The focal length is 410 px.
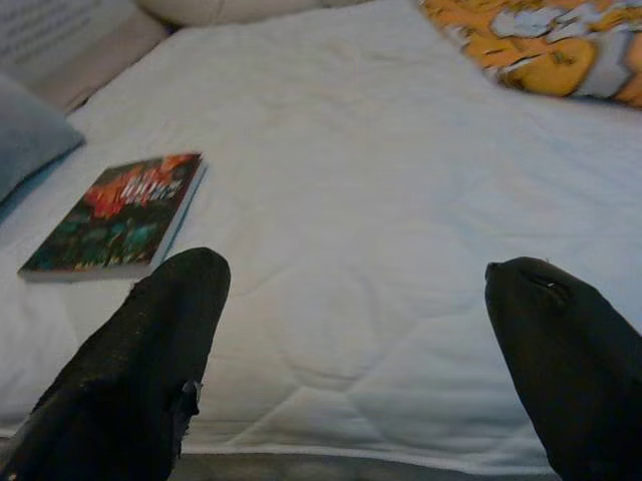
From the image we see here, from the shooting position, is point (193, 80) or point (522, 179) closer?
point (522, 179)

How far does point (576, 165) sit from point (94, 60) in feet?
3.176

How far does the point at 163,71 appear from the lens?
903 millimetres

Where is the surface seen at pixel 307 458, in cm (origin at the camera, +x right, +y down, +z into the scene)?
(-1.6, 17.8, 34.3)

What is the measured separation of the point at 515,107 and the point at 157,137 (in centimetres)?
52.5

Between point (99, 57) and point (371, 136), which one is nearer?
point (371, 136)

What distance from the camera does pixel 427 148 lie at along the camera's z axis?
507mm

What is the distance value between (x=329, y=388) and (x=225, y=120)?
482 mm

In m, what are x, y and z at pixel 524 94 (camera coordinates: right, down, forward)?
(0.277, -0.210, 0.576)

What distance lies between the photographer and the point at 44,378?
0.356 meters

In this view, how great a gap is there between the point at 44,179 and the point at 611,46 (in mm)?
771

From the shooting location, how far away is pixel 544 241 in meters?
0.367

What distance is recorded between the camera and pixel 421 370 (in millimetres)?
319

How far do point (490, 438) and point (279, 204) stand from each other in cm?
30.0

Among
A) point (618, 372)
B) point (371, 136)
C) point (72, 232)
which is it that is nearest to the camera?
point (618, 372)

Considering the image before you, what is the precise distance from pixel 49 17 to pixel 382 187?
0.825 m

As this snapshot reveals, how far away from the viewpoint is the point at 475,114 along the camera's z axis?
55.3 centimetres

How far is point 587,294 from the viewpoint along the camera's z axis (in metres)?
0.075

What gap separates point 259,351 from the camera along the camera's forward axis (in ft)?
1.115

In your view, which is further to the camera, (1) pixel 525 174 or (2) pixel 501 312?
(1) pixel 525 174

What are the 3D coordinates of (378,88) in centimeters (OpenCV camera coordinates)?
(8.5, -25.3, 66.9)

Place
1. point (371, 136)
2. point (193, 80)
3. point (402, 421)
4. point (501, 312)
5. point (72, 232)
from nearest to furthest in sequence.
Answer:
point (501, 312)
point (402, 421)
point (72, 232)
point (371, 136)
point (193, 80)

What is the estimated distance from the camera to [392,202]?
436 mm
